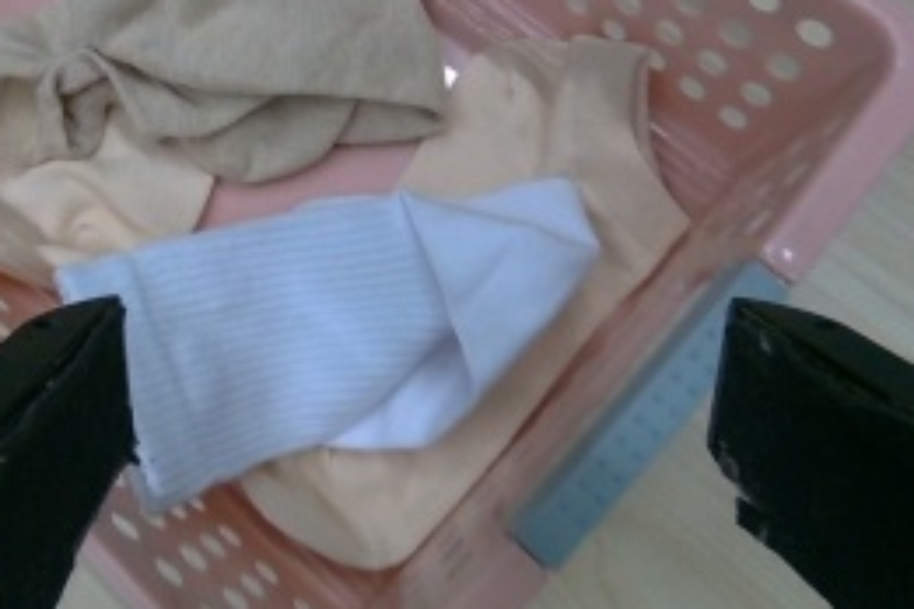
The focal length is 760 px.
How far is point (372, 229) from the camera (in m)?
0.221
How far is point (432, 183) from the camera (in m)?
0.254
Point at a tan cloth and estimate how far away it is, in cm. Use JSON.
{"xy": [229, 36], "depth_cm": 24.2}
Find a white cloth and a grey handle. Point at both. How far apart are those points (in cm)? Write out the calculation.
White cloth: at (316, 330), depth ≈ 22.6 cm
Grey handle: at (639, 435), depth ≈ 15.8 cm
Offset in the image plane ≈ 7.3 cm
Depth offset = 22.6 - 15.8 = 6.8 cm
Straight-line distance = √(offset in the image plane² + depth offset²) = √(7.3² + 6.8²) = 10.0 cm
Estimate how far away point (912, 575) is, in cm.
6.5
